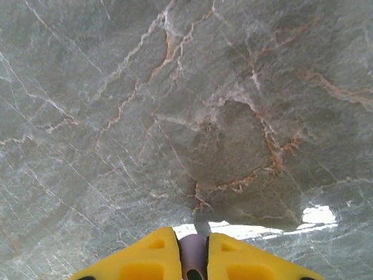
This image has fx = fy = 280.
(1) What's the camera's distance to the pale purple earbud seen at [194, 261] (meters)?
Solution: 0.087 meters.
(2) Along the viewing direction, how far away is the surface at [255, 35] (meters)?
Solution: 0.079 meters.
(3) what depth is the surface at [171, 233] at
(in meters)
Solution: 0.088 meters.
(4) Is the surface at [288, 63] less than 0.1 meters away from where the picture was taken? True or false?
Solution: True.
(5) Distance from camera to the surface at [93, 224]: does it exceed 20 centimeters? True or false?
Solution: False.
